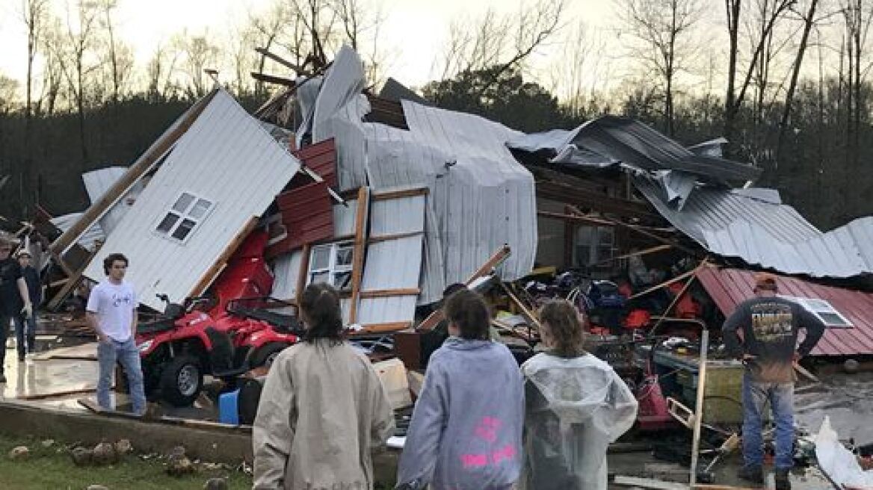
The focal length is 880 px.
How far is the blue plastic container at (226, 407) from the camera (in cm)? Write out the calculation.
Edge pixels: (232, 390), (232, 425)
Real span ≈ 34.9 cm
Span in the image = 425 - 390 = 35 px
Distance = focal length × real span / span in the image = 880 × 34.9 / 35 = 877.5 cm
